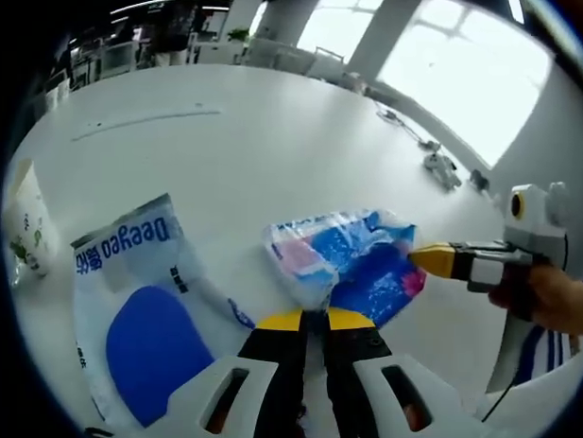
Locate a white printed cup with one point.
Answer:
(25, 223)

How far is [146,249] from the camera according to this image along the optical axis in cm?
10.9

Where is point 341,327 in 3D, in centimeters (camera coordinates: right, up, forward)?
(2.3, -5.2, 8.3)

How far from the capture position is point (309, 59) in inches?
40.75

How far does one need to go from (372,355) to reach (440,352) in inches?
6.22

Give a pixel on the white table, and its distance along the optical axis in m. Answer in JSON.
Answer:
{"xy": [243, 142], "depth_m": 0.247}

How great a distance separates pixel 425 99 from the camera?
60.41 inches

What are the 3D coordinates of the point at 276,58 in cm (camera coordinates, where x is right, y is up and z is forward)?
(-26.0, 217.5, 207.5)

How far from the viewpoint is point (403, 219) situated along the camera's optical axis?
0.25m

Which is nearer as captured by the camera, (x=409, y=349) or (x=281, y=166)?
(x=409, y=349)

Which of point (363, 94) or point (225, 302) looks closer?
point (225, 302)

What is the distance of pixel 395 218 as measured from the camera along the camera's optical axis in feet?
0.62

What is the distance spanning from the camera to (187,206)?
158 millimetres

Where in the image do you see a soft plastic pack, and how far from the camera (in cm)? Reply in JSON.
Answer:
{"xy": [350, 260], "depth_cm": 14.7}

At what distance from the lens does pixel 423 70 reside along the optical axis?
4.592ft

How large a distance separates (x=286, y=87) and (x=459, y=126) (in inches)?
75.53

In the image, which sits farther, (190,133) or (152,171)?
(190,133)

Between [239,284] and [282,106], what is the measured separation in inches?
15.18

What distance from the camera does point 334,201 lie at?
222mm

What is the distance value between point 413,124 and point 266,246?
1.46 m
